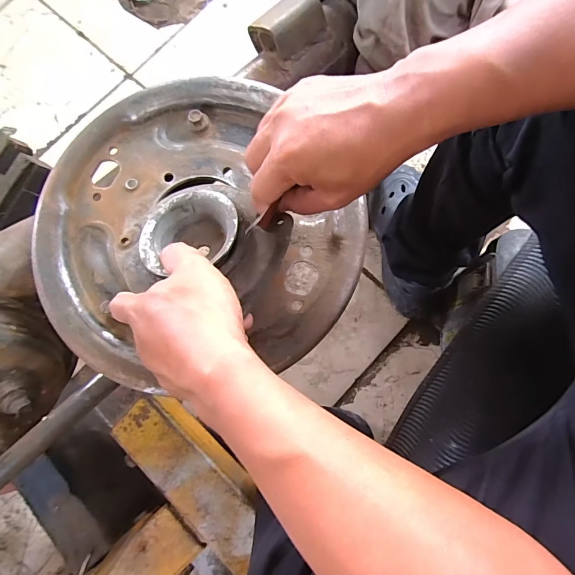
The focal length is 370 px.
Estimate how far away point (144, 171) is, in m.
0.287
